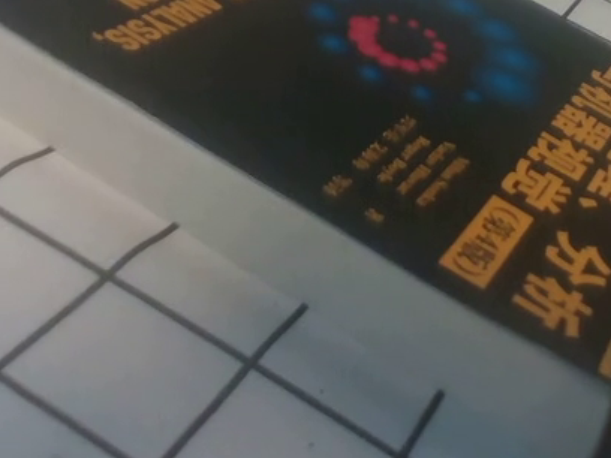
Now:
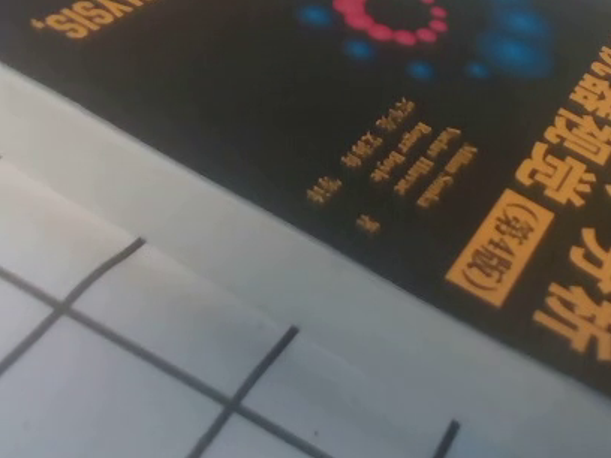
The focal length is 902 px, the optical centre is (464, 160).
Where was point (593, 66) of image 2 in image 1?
[573, 99]
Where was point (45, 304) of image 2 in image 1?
[93, 272]
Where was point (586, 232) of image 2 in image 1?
[560, 235]
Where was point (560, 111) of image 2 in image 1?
[543, 134]
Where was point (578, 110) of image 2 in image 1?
[558, 134]
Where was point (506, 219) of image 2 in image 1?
[492, 219]
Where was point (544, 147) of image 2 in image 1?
[527, 163]
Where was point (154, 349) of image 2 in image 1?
[186, 315]
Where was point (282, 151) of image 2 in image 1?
[302, 152]
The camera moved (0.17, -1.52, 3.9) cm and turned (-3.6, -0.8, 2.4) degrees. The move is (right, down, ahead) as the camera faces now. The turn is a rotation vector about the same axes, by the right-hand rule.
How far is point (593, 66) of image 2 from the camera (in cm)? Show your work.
In image 1: (573, 99)
Lens distortion: small
Without the rotation = (573, 99) rotated by (3.6, 0.8, -2.4) degrees = (583, 37)
Parallax in y = 37 - 66 = -29 px
Pixels from centre = 37 - 160 = -123 px
Depth = (focal length · move down - pixels from centre · move ahead) / parallax = (902 · (-1.52) - (-123) · 3.9) / (-29) = (-1371.04 - (-479.7)) / (-29) = -891.34 / (-29) = 30.7 cm
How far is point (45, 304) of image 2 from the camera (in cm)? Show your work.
In image 1: (93, 272)
Lens distortion: small
Without the rotation = (93, 272) rotated by (3.6, 0.8, -2.4) degrees = (114, 229)
Parallax in y = 229 - 304 = -75 px
Pixels from centre = 229 - 160 = 69 px
Depth = (focal length · move down - pixels from centre · move ahead) / parallax = (902 · (-1.52) - 69 · 3.9) / (-75) = (-1371.04 - 269.1) / (-75) = -1640.14 / (-75) = 21.9 cm
